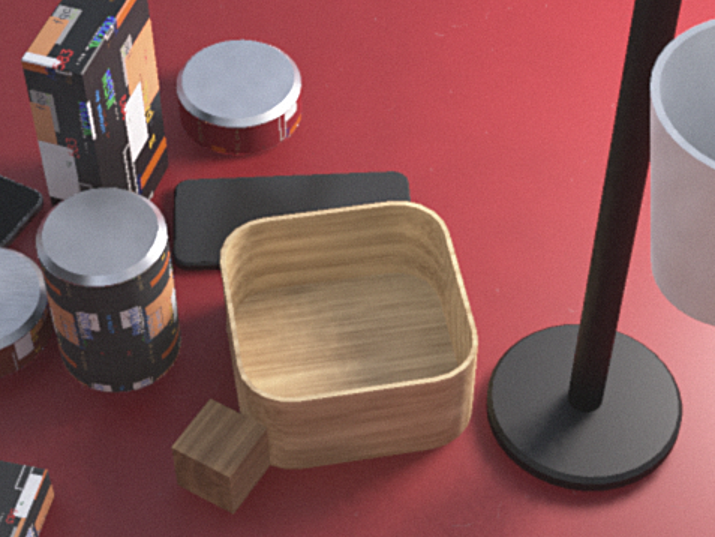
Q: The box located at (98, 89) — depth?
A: about 97.2 cm
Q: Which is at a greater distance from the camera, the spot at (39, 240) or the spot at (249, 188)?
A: the spot at (249, 188)
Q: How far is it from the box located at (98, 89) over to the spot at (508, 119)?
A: about 31.7 cm
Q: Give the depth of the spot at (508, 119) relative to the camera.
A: about 115.7 cm
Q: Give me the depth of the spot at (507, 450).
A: about 97.1 cm
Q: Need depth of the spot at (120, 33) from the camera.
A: about 98.5 cm
